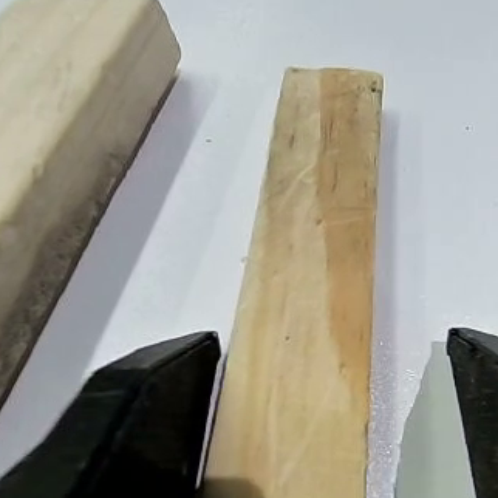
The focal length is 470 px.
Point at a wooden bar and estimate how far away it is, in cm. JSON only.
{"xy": [285, 469], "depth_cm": 7.7}
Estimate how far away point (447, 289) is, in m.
0.10
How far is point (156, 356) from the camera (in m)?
0.08
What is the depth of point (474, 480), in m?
0.09
